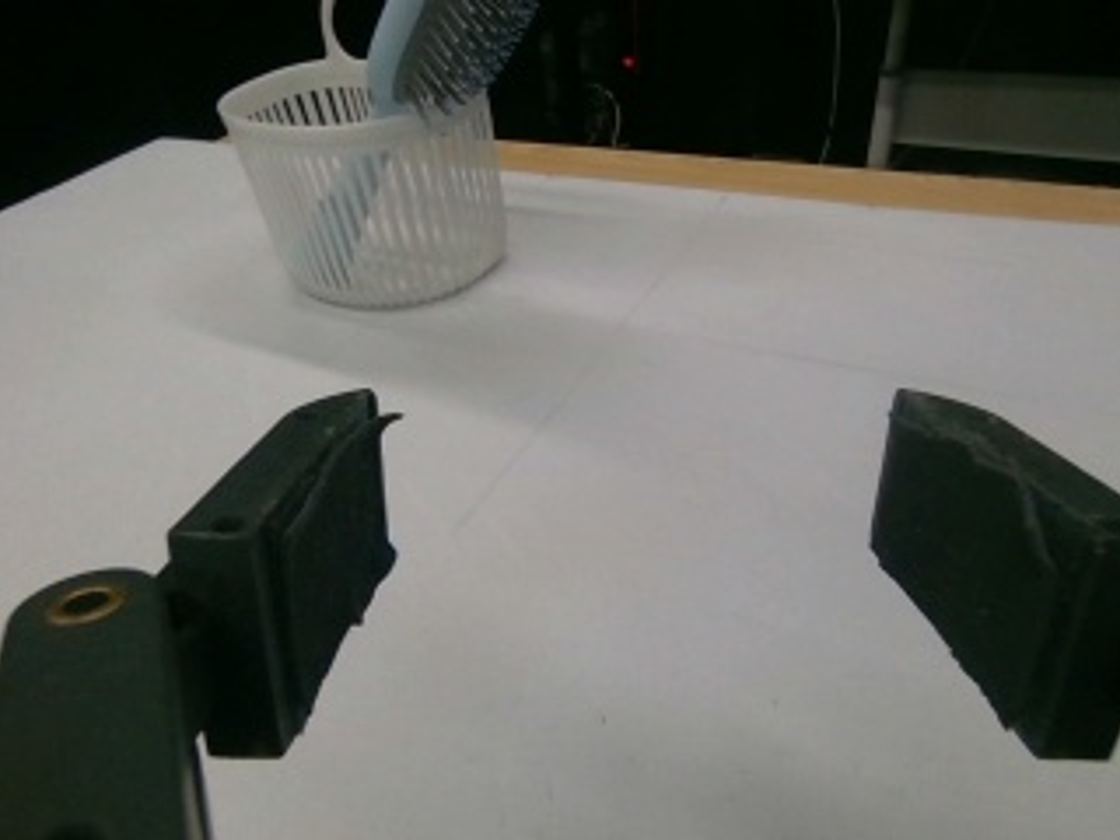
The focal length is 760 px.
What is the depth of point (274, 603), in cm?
7.1
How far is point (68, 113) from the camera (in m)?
1.180
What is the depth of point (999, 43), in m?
1.419
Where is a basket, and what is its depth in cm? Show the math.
Pixel: (376, 190)
Edges: (256, 202), (487, 109)
Span in pixels = sqrt((487 - 256)^2 + (202 - 109)^2) = 249 px
True span: about 12.0 cm
Distance from the camera = focal length * true span / span in pixels = 760 * 12.0 / 249 = 36.6 cm
